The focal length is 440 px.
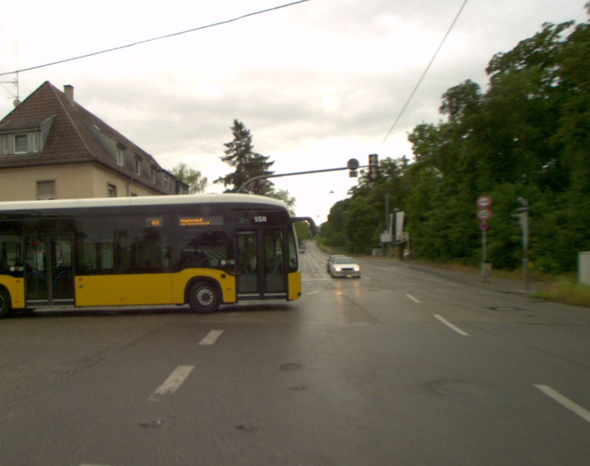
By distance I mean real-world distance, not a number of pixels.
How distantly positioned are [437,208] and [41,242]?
44264mm

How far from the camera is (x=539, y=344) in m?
7.85

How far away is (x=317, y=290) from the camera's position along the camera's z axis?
19.0 meters

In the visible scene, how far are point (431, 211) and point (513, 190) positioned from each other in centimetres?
1254

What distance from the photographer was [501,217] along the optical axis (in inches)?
1265

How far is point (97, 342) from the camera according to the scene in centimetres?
809

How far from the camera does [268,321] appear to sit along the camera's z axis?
1031cm

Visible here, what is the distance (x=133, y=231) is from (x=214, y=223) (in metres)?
2.23

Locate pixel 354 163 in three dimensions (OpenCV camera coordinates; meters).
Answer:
(2.48, -3.21, 22.09)

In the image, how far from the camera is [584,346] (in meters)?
7.82

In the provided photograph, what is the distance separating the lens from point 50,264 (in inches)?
427

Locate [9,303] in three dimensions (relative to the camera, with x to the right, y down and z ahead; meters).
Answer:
(-7.81, 1.87, 10.44)

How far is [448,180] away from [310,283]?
27.4 meters

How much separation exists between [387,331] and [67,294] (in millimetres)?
10032

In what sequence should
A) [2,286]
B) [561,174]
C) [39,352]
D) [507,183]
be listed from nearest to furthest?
[39,352]
[2,286]
[507,183]
[561,174]

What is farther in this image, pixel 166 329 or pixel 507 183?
pixel 507 183

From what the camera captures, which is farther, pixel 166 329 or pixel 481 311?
pixel 481 311

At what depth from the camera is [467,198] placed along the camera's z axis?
42.0 m

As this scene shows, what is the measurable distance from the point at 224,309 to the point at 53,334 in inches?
199

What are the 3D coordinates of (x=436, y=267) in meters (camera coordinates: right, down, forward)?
(11.07, 3.00, 39.77)

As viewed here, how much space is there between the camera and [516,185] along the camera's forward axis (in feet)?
103

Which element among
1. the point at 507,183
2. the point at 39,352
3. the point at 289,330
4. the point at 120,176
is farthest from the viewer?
the point at 507,183

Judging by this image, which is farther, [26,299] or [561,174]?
[561,174]
